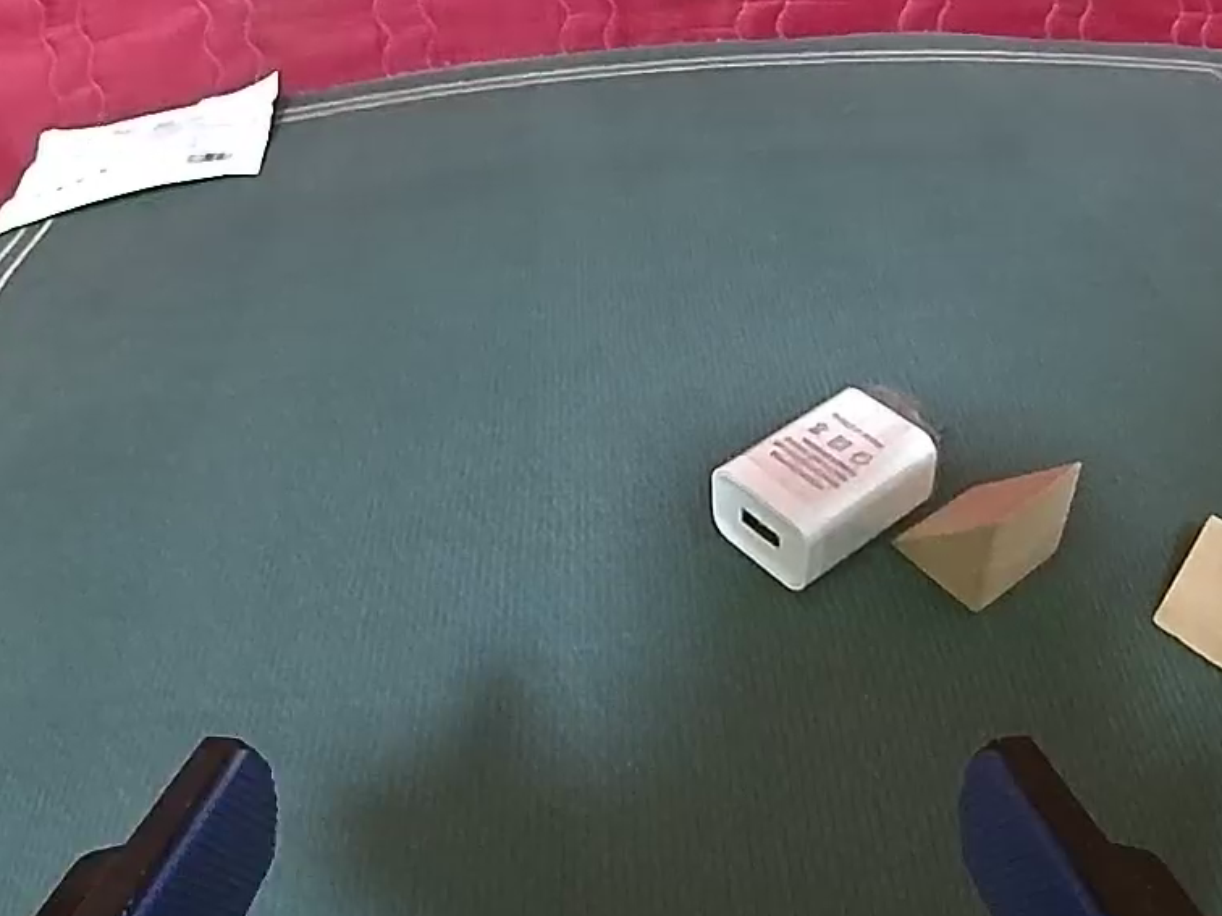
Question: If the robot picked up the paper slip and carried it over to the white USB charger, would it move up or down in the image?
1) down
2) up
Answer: 1) down

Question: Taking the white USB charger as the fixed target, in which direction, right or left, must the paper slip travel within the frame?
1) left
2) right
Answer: 2) right

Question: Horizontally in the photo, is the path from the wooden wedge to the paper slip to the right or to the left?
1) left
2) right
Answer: 1) left

